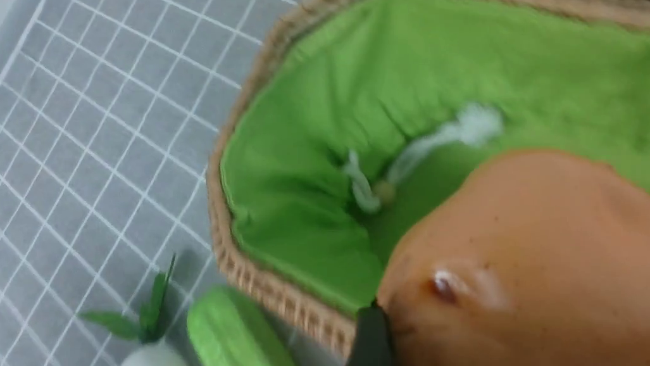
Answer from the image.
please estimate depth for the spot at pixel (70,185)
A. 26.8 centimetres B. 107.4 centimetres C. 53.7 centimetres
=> C.
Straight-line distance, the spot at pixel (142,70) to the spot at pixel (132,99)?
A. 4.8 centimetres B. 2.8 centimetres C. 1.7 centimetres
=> B.
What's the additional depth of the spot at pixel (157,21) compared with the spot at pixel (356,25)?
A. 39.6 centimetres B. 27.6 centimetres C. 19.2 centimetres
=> B.
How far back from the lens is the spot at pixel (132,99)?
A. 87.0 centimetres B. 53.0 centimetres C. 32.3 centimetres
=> B.
